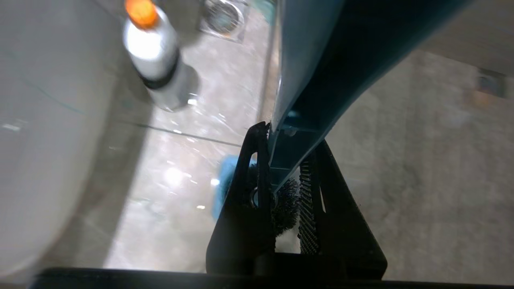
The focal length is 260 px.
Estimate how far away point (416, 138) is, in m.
0.63
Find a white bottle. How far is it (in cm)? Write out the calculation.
Position in the image: (150, 43)
Edges: (132, 63), (177, 41)
Apparent size = √((177 − 132)² + (63 − 41)²) = 50 px
Real size ≈ 6.6 cm
Distance = focal length × real size ÷ apparent size = 260 × 6.6 ÷ 50 = 34.3 cm
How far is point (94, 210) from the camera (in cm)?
49.3
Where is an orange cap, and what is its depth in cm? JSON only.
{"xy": [138, 16], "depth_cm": 28.4}
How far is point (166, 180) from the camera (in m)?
0.52
